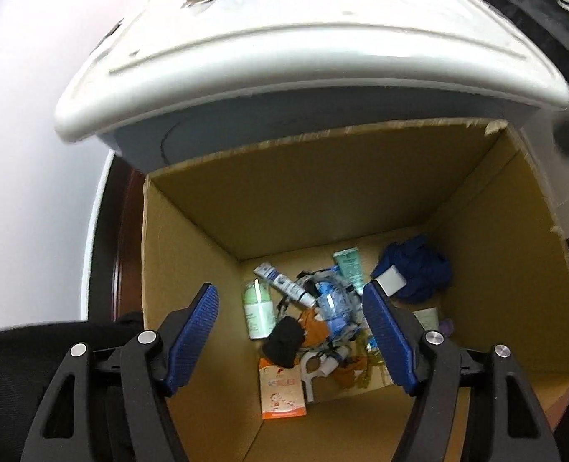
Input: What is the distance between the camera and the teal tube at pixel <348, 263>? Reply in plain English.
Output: Relative to the camera, the teal tube at pixel <348, 263> sits at a depth of 43.1 cm.
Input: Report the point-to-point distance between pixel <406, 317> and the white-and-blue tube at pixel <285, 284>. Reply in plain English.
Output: The estimated distance from the white-and-blue tube at pixel <285, 284> to pixel <406, 317> is 34.7 cm.
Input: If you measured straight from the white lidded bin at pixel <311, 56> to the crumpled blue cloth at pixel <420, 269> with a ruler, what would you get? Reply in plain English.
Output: The distance separating the white lidded bin at pixel <311, 56> and the crumpled blue cloth at pixel <420, 269> is roughly 35.3 cm.
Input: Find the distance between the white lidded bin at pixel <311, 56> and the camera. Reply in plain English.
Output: The camera depth at the white lidded bin at pixel <311, 56> is 14.5 cm.
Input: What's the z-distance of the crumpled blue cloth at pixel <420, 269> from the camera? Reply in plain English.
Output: The image puts the crumpled blue cloth at pixel <420, 269> at a depth of 37.2 cm.
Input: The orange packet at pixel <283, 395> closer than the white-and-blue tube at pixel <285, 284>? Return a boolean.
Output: True
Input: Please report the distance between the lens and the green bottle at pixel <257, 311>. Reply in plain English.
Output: From where the picture was taken, the green bottle at pixel <257, 311> is about 39.3 cm away.
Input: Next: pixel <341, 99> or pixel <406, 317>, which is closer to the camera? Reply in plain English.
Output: From the camera's viewpoint, the closer of pixel <341, 99> and pixel <406, 317> is pixel <406, 317>.
